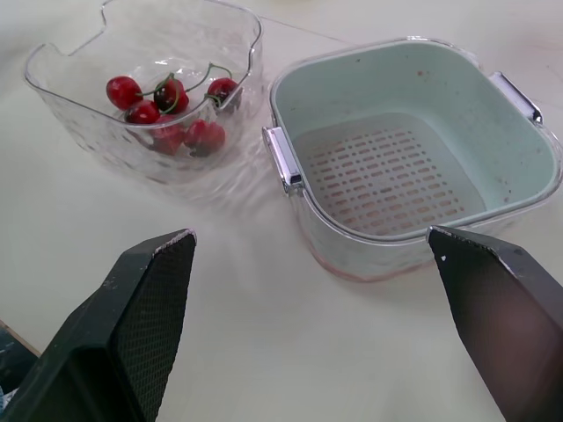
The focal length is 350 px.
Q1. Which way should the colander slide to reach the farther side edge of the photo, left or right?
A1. left

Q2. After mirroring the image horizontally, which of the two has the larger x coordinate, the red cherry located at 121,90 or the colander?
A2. the red cherry

